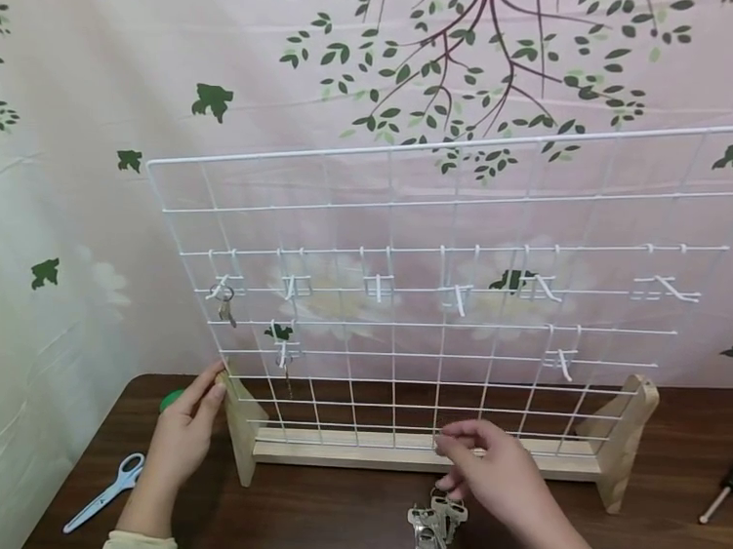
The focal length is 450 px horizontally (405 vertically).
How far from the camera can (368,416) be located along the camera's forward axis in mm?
652

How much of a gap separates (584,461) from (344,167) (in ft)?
1.64

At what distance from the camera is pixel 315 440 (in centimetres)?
60.2

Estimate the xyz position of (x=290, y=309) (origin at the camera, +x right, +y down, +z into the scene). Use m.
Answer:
(-0.112, 0.057, 0.654)

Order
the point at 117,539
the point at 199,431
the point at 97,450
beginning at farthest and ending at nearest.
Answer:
the point at 97,450 > the point at 199,431 > the point at 117,539

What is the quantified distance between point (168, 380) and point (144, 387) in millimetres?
61

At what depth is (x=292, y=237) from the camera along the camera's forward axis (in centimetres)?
53.7

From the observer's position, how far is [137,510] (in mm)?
405

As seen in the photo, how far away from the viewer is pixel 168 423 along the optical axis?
461mm

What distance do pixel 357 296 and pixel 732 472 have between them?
0.52m

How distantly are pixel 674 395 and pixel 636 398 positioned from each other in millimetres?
274

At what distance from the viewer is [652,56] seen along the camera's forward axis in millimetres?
407

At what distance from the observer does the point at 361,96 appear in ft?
1.40

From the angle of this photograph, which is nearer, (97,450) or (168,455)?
(168,455)

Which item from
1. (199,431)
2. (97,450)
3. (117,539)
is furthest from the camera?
(97,450)

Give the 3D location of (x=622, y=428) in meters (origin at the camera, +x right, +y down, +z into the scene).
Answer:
(0.279, 0.190, 0.526)

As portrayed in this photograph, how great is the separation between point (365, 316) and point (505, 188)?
0.840 feet

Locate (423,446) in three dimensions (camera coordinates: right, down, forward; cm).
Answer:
(7.5, 25.3, 59.7)

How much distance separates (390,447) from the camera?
1.964ft

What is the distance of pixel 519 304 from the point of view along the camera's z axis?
593 mm

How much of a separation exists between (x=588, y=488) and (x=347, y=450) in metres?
0.30

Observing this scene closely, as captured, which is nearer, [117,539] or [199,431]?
[117,539]
